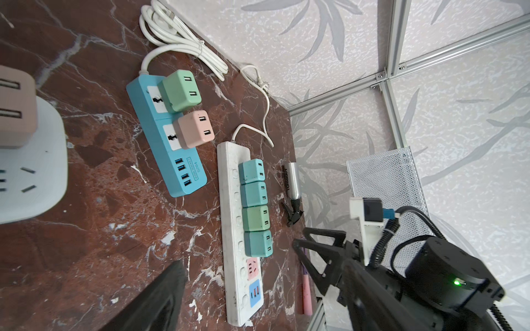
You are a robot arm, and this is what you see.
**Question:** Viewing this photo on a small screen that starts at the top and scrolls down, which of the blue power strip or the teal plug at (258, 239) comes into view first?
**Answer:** the blue power strip

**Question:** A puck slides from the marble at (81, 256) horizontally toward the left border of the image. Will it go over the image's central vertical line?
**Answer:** no

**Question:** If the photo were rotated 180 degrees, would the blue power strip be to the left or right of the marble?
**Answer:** left

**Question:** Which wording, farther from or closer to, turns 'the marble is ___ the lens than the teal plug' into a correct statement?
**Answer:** closer to

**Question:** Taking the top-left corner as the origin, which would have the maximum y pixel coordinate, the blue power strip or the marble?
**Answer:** the marble

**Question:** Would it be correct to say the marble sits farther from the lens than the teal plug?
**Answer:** no

